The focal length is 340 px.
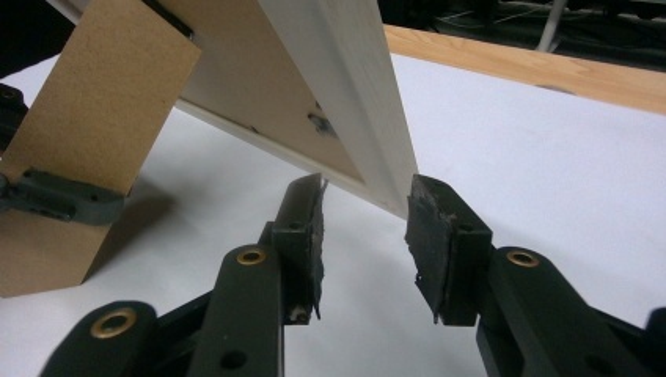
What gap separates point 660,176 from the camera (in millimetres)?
207

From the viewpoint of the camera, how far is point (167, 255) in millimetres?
208

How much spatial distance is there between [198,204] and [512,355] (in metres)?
0.212

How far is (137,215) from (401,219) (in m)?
0.178

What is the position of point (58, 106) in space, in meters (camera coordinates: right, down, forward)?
(-0.120, -0.036, 0.148)

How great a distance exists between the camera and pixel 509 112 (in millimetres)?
264

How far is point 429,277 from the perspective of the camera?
0.281ft

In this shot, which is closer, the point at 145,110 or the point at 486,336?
the point at 486,336

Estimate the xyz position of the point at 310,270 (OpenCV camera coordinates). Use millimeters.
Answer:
(-5, 18, 74)

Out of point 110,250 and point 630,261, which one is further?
point 110,250

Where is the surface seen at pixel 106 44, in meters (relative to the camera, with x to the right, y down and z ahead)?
(-0.095, -0.060, 0.142)

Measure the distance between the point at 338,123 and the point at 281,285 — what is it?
0.074 meters

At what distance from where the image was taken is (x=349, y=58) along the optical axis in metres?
0.091

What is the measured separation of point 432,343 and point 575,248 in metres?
0.095

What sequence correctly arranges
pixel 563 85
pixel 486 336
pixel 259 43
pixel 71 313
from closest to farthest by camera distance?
pixel 486 336 < pixel 259 43 < pixel 71 313 < pixel 563 85

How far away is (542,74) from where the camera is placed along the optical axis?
32.7 centimetres

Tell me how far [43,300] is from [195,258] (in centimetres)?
8.9

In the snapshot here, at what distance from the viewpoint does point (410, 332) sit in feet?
0.532

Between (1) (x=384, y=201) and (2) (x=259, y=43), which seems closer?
(2) (x=259, y=43)

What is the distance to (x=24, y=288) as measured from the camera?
0.636 ft

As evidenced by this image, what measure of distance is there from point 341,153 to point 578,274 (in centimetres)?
13.5

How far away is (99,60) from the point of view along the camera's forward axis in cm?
14.4

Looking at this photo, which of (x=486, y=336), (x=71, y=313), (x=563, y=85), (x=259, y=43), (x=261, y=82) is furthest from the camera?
(x=563, y=85)
